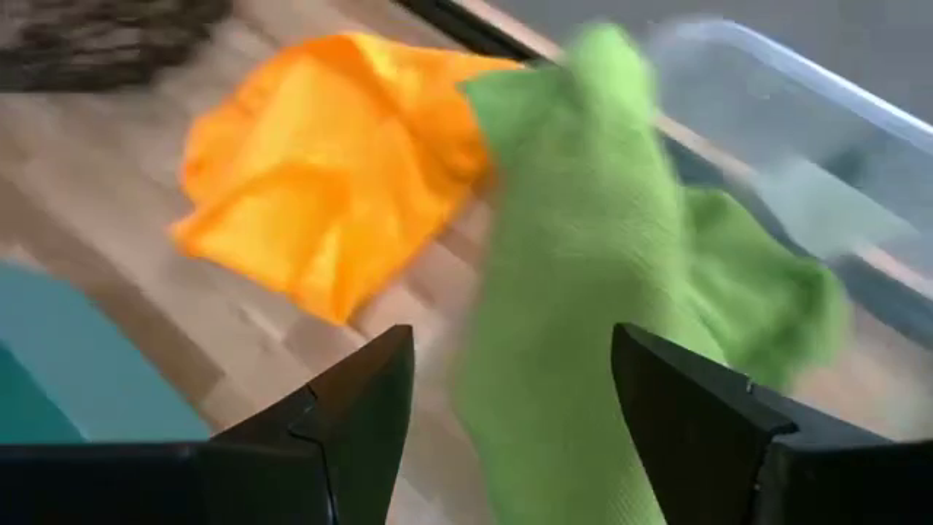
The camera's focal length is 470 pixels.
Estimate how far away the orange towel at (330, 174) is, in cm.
37.9
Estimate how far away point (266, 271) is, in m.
0.35
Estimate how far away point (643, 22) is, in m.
0.38
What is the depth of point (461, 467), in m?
0.32
